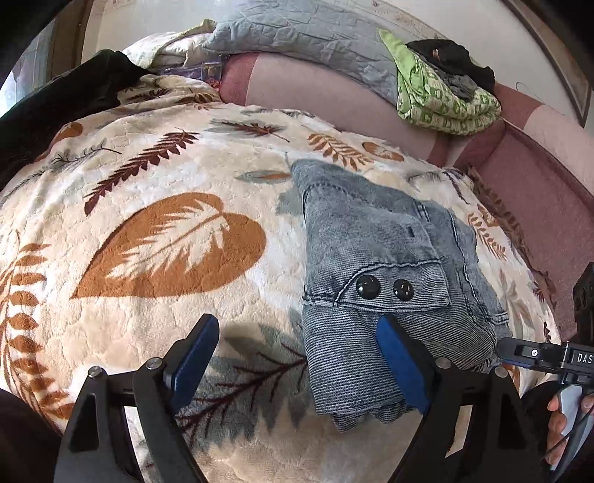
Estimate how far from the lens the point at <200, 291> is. 13.5 cm
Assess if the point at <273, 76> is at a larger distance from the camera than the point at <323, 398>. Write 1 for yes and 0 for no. 1
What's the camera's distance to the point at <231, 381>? 10.6 cm
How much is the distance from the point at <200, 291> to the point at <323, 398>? 9.6 cm
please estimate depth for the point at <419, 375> 6.4 cm
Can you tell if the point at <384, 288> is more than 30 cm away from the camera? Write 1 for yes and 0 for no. 0
